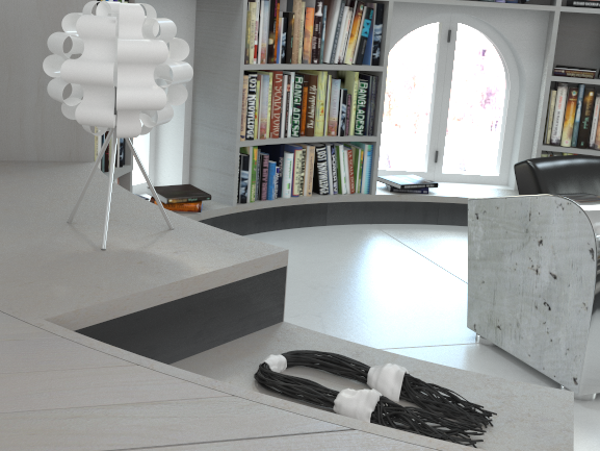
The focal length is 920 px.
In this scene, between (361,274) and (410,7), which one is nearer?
(361,274)

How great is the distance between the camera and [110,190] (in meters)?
2.02

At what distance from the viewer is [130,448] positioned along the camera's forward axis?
1.15 meters

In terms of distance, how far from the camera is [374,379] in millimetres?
1786

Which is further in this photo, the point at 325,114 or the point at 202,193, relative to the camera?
the point at 325,114

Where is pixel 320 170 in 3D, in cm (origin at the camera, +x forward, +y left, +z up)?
(517, -11, 31)

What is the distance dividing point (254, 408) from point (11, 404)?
0.33 m

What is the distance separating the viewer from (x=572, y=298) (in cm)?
309

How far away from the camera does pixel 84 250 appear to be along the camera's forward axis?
1.98 m

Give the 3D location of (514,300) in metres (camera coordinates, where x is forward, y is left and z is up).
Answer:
(3.37, -0.77, -0.27)

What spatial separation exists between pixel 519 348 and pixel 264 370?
5.92 ft

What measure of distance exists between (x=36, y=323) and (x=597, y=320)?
2051mm

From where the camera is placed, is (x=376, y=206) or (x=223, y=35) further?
(x=376, y=206)

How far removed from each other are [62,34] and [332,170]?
3330mm

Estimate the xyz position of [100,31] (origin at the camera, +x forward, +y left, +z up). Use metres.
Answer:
(1.91, 0.42, 0.40)

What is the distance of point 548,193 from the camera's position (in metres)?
3.47

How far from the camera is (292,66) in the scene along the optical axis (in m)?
4.87

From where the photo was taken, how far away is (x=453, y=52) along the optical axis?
566 cm

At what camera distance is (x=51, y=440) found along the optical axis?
1.15 metres

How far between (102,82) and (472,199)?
2.00 meters

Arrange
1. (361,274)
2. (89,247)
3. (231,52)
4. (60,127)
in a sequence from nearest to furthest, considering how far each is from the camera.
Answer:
(89,247), (60,127), (361,274), (231,52)

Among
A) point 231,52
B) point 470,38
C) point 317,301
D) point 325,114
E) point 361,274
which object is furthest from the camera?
point 470,38

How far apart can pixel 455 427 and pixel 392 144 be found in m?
30.7
